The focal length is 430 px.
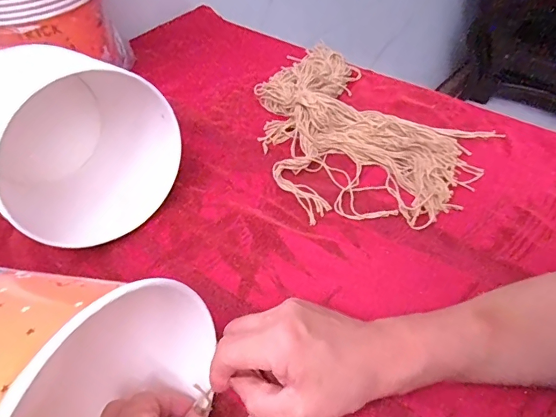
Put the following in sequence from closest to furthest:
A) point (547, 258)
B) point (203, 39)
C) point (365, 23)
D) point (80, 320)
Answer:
1. point (80, 320)
2. point (547, 258)
3. point (203, 39)
4. point (365, 23)

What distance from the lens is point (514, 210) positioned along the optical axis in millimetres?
414

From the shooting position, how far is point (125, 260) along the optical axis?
1.395 ft

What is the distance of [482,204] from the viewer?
0.426 metres

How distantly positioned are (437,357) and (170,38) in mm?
727

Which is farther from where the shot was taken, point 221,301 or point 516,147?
point 516,147

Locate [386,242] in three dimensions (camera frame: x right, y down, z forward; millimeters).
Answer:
(105, 33, 407)

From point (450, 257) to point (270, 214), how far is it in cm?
18.2

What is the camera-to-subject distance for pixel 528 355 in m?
0.275

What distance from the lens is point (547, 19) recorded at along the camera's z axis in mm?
1272

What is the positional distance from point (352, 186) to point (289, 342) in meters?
0.236

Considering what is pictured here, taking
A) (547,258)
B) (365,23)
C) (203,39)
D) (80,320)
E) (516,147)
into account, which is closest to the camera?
(80,320)

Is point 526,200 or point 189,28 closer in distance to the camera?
point 526,200

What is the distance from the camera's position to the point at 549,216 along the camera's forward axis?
0.406m

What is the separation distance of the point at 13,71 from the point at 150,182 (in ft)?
0.503

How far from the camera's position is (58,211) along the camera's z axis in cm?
39.6

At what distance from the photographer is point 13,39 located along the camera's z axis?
1.784 feet

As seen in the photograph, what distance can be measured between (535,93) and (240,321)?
182.6 cm

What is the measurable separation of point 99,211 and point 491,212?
0.385m

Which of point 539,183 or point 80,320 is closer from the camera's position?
point 80,320

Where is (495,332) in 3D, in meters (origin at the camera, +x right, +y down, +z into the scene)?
(0.147, 0.084, 0.279)

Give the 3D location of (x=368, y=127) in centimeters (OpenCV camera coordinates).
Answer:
(11.0, -9.8, 50.7)

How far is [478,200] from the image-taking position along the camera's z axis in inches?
16.95
